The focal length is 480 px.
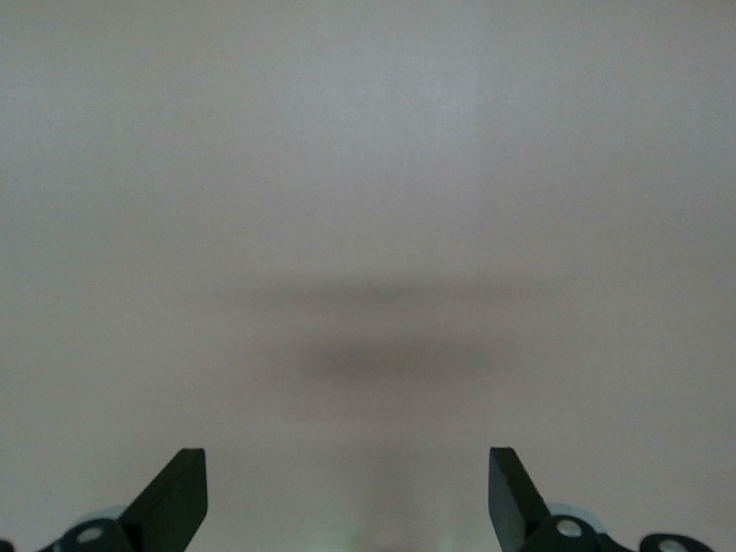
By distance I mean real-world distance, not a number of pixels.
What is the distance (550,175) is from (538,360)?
9.28 inches

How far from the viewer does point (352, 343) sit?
2.059ft

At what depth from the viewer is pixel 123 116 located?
0.583 meters

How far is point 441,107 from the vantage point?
0.557 metres

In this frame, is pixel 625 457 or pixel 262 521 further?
pixel 262 521

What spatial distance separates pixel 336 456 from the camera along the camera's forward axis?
2.174 ft

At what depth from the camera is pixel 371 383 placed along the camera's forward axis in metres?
0.637

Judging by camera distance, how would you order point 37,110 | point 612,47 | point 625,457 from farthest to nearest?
point 625,457 > point 37,110 > point 612,47

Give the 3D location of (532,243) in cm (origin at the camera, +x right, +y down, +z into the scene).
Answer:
(20.2, -4.0, 58.4)

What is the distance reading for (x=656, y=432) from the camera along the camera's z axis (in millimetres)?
625

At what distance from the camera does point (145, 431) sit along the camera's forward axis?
673 mm

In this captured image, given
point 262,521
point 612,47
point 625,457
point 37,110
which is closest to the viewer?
point 612,47

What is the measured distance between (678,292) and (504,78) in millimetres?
340

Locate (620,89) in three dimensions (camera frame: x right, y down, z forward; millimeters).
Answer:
(290, -214, 539)

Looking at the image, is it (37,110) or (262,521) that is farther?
(262,521)

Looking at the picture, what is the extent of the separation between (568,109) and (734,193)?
0.225 metres

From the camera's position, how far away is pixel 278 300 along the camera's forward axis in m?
0.622

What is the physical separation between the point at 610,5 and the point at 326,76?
1.070ft

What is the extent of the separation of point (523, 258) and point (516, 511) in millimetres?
503

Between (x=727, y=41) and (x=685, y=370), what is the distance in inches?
15.48

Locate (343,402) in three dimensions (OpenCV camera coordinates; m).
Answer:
(-0.032, 0.170, 0.645)

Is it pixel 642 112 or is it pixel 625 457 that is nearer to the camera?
pixel 642 112

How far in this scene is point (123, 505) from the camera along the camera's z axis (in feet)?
2.299
